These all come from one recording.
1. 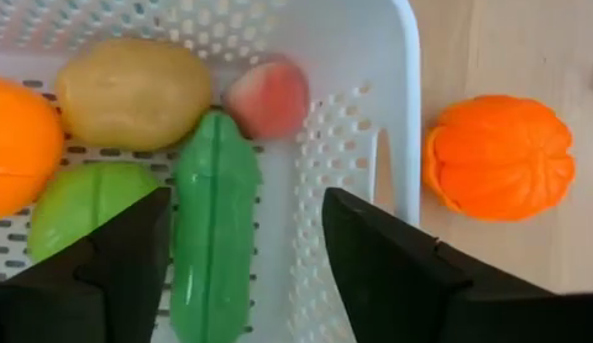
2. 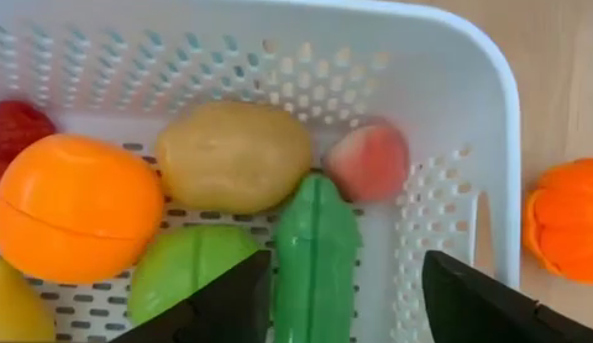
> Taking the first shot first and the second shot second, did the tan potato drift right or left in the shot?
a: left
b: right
b: right
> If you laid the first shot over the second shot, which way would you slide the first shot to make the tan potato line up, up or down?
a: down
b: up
a: down
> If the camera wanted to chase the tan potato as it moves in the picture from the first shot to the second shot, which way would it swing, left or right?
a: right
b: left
a: right
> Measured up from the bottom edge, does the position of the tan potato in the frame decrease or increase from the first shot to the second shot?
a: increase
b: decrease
b: decrease
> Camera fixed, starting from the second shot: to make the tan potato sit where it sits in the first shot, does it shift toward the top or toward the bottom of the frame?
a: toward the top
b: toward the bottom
a: toward the top
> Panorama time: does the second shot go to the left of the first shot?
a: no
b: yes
b: yes
